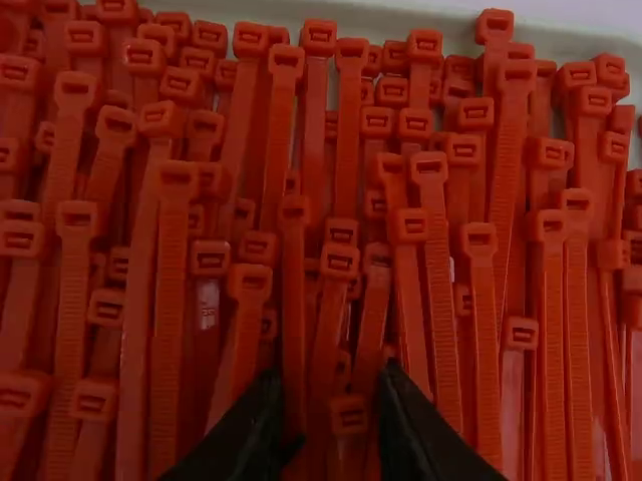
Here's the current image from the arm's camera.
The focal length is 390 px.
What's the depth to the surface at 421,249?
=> 9.5 centimetres
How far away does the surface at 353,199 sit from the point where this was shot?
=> 9.9 centimetres
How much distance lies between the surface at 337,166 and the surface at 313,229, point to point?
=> 1.8 centimetres
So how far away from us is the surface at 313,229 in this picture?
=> 9.8 centimetres
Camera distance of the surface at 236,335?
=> 8.9 centimetres
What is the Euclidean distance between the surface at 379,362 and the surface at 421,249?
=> 2.9 centimetres
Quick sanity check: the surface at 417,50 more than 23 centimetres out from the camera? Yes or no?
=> No
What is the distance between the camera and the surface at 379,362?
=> 9.3 centimetres
